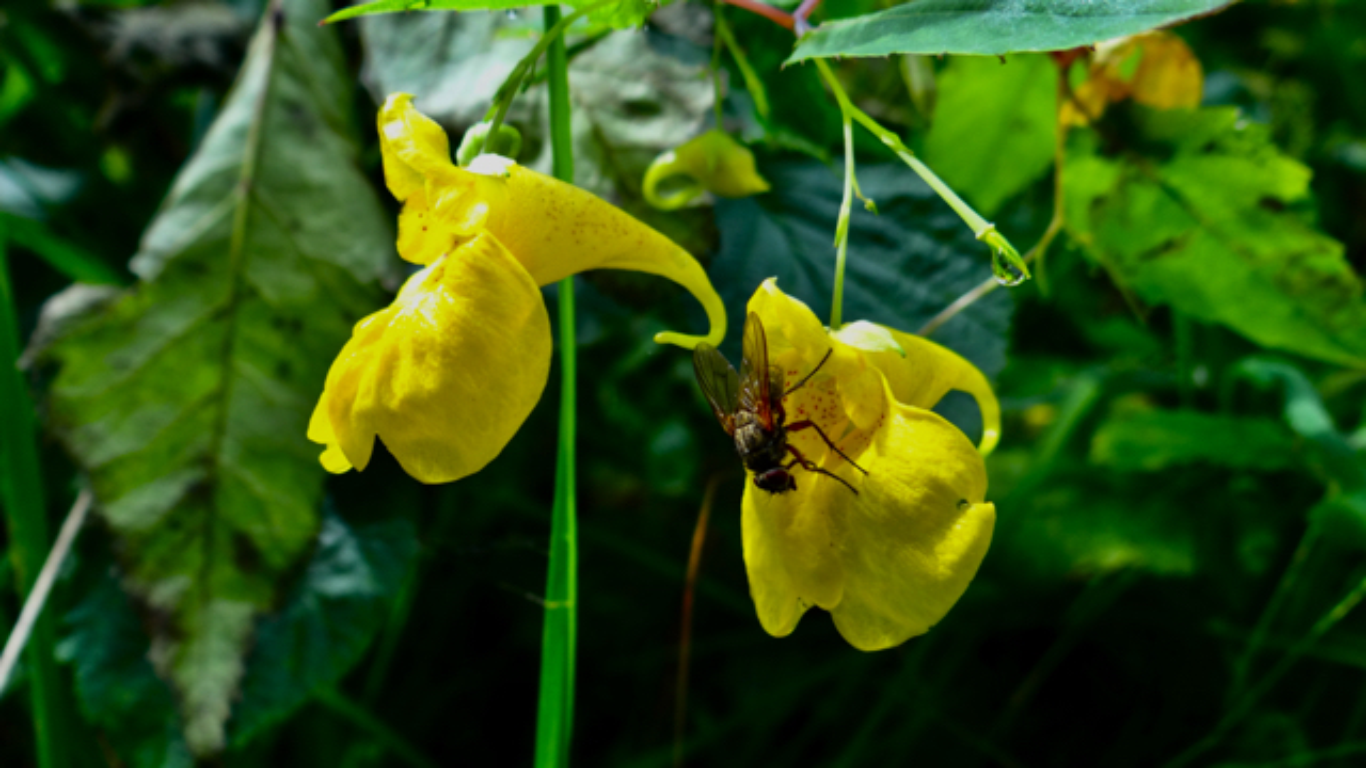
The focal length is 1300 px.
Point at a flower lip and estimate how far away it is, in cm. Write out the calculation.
Position in the image: (895, 498)
Endpoints: (874, 344), (874, 647)
Span in pixels = 647 − 344 = 303 px
Physical span ≈ 2.0 cm
Distance from the camera = focal length × physical span / span in pixels = 1300 × 2.0 / 303 = 8.6 cm
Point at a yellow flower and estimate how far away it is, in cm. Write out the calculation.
Position in the image: (474, 304)
Endpoints: (346, 470), (564, 184)
Span in pixels = √((564 − 346)² + (470 − 184)²) = 360 px
Physical span ≈ 2.4 cm
Distance from the camera = focal length × physical span / span in pixels = 1300 × 2.4 / 360 = 8.7 cm
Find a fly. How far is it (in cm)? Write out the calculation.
Position in the image: (758, 410)
Endpoints: (709, 344), (854, 493)
Span in pixels = √((854 − 709)² + (493 − 344)²) = 208 px
Physical span ≈ 1.5 cm
Distance from the camera = focal length × physical span / span in pixels = 1300 × 1.5 / 208 = 9.4 cm
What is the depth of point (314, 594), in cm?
12.4
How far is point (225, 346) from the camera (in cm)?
12.8
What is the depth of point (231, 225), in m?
0.13
